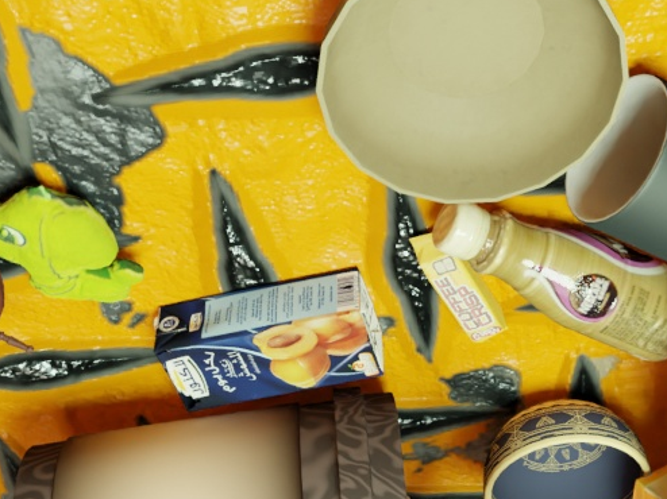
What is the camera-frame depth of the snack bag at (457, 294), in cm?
75.7
